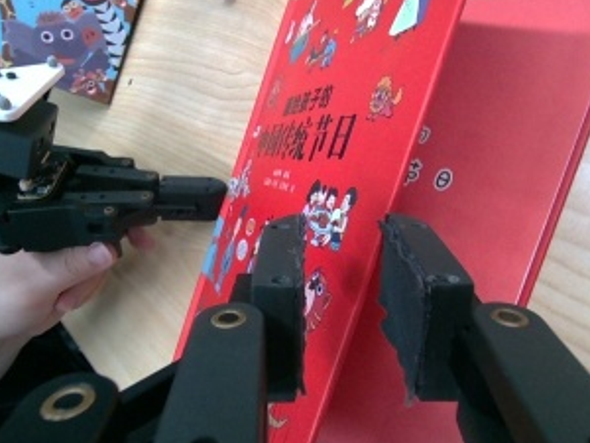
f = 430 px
**Is the red inner page at 524,136 nearer than 20 centimetres to the camera or not?**
Yes

**How far does the camera sit from the spot at 429,256? Reply in plain English.**
The spot at 429,256 has a depth from the camera of 7.8 centimetres.

**Tell me the distance from the viewpoint to the spot at 16,327. Reply in plain English.**
The picture puts the spot at 16,327 at a depth of 27.3 centimetres.

**Next: depth of the spot at 201,44 minus depth of the spot at 146,430. Reply in plain English.**
The depth gap between the spot at 146,430 and the farther spot at 201,44 is 26.4 centimetres.

**Verify: the spot at 115,217 has smaller depth from the camera than the spot at 356,62.**
No

**How far from the camera would you say the spot at 315,268 is? Reply in plain English.**
The z-distance from the camera to the spot at 315,268 is 14.2 centimetres.

